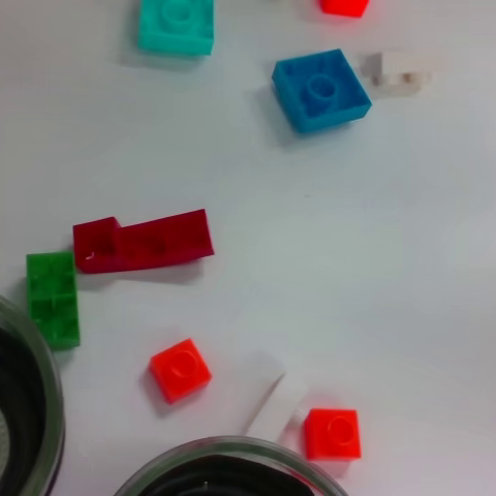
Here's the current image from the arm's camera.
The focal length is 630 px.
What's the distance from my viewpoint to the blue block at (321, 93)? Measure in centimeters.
26.7
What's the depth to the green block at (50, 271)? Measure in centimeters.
21.2
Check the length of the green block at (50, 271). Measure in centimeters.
3.2
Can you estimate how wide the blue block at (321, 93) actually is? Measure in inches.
1.3
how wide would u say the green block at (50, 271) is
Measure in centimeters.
1.6
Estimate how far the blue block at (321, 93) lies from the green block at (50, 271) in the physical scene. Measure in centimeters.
13.7
